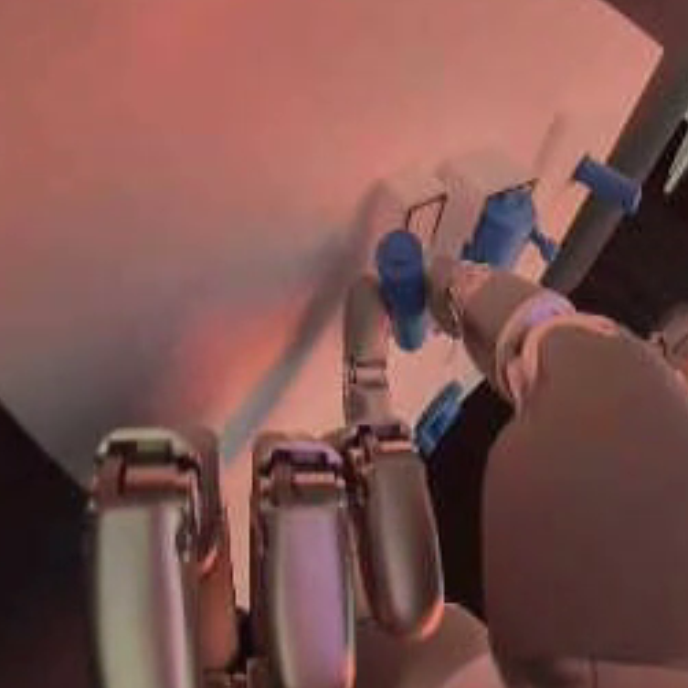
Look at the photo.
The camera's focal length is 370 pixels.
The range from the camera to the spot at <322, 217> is 11.1 centimetres.
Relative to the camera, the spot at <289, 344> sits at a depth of 13.8 centimetres.
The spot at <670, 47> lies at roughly 19.7 centimetres from the camera.
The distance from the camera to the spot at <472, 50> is 10.1 centimetres.
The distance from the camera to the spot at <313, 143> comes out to 9.3 centimetres.
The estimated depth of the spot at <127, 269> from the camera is 7.9 centimetres.
